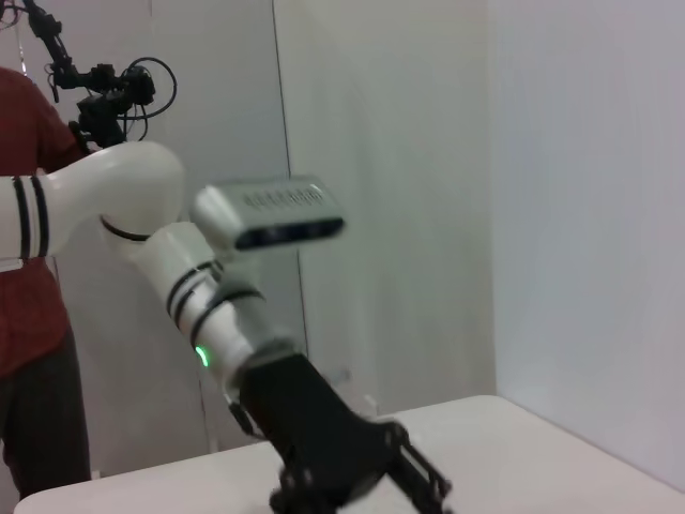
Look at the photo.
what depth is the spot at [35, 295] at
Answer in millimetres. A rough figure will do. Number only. 1155
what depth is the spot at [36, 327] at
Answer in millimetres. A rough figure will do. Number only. 1162
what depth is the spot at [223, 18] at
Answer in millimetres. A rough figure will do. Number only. 1949
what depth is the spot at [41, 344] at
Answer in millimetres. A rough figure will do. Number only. 1174
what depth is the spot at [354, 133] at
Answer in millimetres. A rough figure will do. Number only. 1595
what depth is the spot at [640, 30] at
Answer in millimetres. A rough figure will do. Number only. 593
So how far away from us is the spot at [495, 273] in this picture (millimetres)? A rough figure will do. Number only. 835
